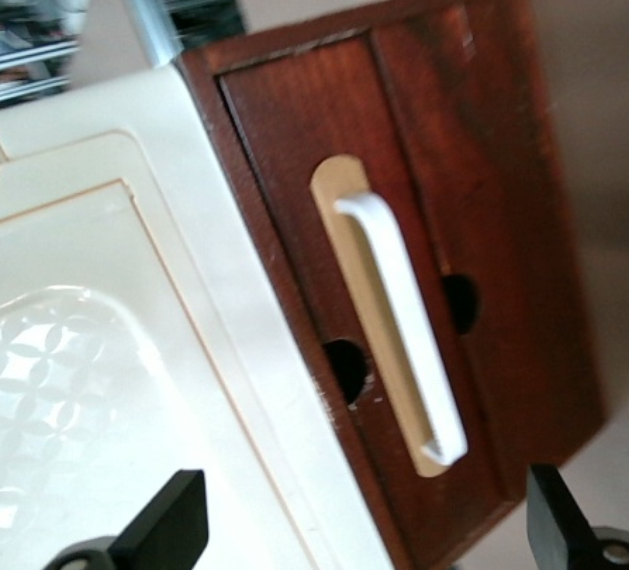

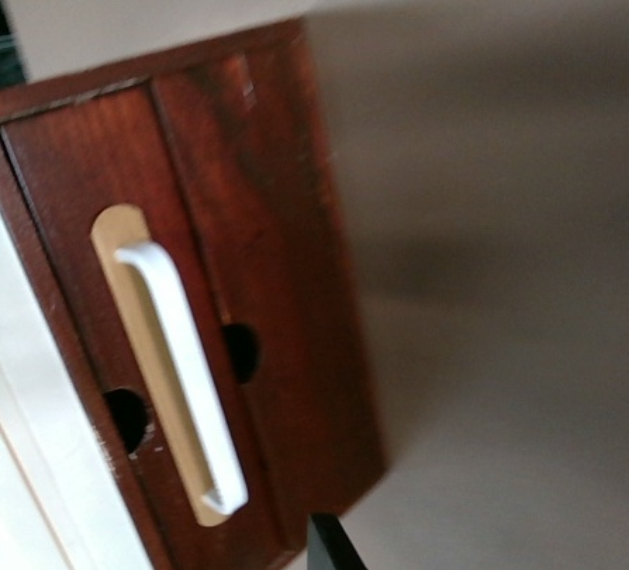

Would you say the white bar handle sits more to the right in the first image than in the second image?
yes
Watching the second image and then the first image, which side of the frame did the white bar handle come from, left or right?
left
